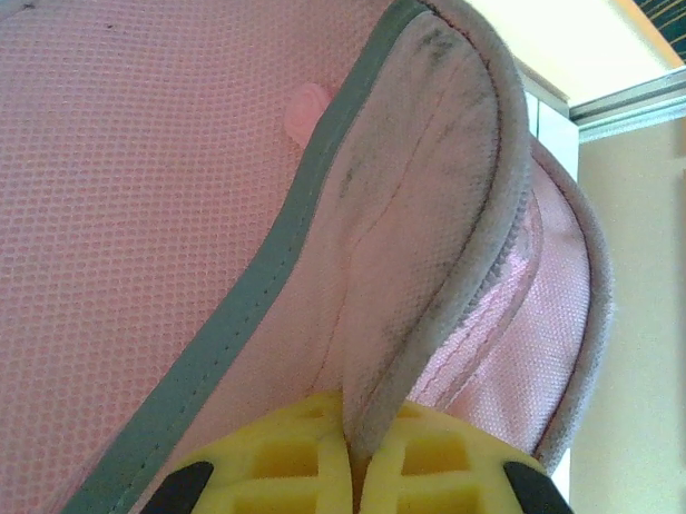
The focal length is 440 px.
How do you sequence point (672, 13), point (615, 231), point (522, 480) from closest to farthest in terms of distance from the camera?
1. point (522, 480)
2. point (672, 13)
3. point (615, 231)

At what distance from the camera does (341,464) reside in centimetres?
6.4

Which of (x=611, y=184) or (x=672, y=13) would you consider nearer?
(x=672, y=13)

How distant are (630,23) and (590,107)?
0.16 metres

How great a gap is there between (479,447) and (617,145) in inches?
25.39

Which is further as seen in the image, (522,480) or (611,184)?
(611,184)

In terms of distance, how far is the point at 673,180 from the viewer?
0.53 m

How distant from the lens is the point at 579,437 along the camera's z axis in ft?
1.82

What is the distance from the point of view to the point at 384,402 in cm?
7.1

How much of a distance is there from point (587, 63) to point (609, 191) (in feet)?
0.56

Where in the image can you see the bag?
(130,208)

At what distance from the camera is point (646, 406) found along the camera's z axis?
20.03 inches

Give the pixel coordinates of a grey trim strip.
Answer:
(265,264)

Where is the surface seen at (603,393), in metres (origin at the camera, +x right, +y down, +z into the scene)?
(0.323, 0.170, 0.545)

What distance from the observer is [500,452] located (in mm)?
68

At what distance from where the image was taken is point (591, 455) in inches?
21.32

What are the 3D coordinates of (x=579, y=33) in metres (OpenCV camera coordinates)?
(0.250, -0.236, 0.460)

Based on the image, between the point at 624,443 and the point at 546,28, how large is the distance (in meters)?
0.48

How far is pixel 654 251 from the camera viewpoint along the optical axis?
20.87 inches
